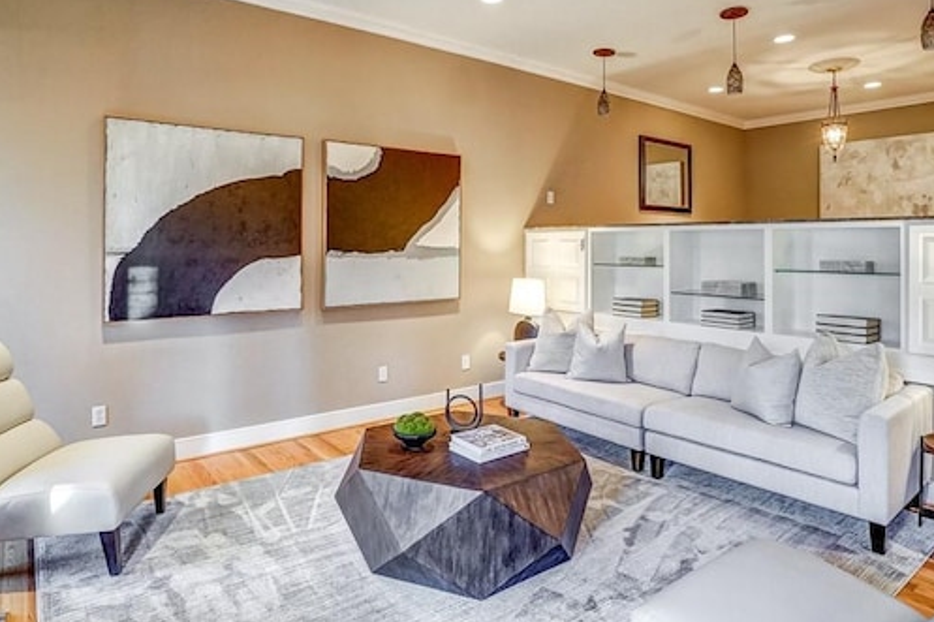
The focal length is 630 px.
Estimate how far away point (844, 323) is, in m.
3.67
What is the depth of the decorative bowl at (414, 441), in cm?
279.6
